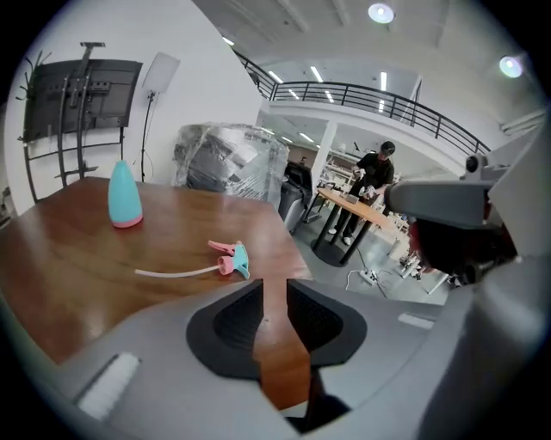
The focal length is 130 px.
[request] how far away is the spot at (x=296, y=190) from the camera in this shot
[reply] 136.0 cm
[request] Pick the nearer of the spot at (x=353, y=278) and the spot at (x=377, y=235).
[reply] The spot at (x=353, y=278)
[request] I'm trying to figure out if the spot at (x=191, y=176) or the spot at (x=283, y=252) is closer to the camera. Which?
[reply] The spot at (x=283, y=252)
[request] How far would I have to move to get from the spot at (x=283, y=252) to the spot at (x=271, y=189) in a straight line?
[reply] 64.3 cm
